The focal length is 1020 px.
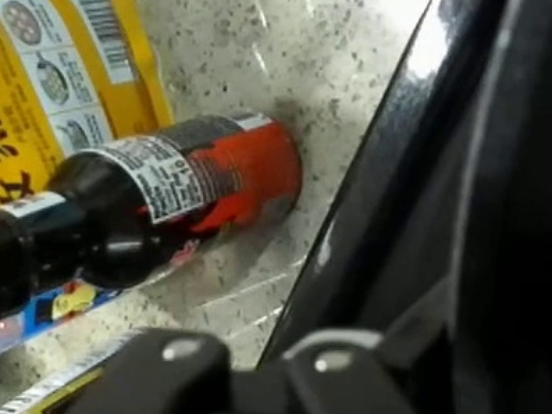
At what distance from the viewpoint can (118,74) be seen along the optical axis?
408 millimetres

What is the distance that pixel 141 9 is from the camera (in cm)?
42.8

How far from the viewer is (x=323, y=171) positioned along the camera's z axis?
0.396 m

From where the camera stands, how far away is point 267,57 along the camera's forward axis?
398 mm

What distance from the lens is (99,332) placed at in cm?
49.0

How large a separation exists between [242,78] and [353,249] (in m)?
0.112

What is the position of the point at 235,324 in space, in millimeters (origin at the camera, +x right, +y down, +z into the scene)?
(-17, 51, 443)

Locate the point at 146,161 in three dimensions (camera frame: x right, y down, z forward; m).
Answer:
(-0.042, -0.015, 0.340)

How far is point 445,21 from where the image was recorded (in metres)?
0.288

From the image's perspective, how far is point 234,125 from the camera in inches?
14.98

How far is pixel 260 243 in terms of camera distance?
0.422 meters

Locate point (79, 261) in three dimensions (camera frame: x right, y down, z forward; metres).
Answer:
(-0.060, 0.017, 0.320)

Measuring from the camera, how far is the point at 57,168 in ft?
1.108
